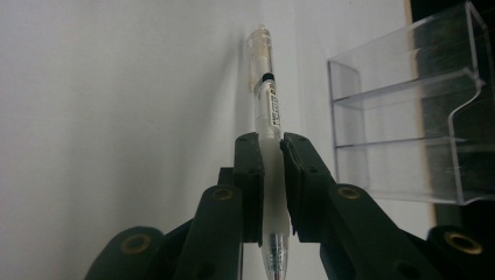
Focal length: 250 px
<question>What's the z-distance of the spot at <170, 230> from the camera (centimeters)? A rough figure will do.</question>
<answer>~13 cm</answer>
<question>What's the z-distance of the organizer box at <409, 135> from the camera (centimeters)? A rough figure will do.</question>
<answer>~18 cm</answer>
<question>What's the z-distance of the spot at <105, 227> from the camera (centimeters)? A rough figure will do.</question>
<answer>~11 cm</answer>
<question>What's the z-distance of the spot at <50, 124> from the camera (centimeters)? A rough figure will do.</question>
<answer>~10 cm</answer>
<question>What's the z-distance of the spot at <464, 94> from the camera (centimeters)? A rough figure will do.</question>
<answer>~15 cm</answer>
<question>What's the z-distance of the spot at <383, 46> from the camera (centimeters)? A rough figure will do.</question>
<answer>~19 cm</answer>
